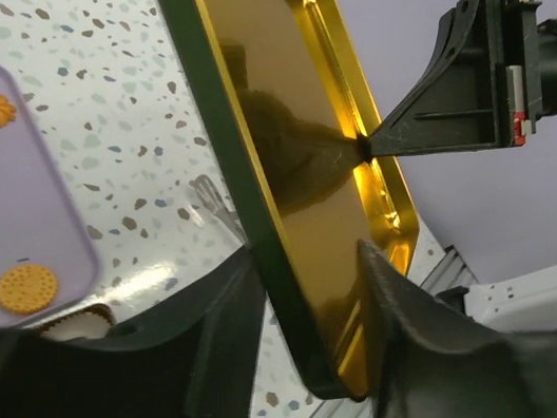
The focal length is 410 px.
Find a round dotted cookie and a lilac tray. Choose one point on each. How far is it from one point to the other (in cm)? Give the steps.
Round dotted cookie: at (27, 288), depth: about 38.6 cm
Lilac tray: at (37, 226), depth: about 42.6 cm
Difference across the image: about 5.8 cm
Depth difference = 42.6 - 38.6 = 4.0 cm
Distance = sqrt(difference across the image^2 + depth difference^2) = sqrt(5.8^2 + 4.0^2) = 7.0 cm
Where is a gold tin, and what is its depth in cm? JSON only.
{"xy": [332, 202], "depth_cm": 20.1}
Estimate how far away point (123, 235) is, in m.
0.48
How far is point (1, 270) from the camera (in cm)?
38.9
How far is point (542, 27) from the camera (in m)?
0.28
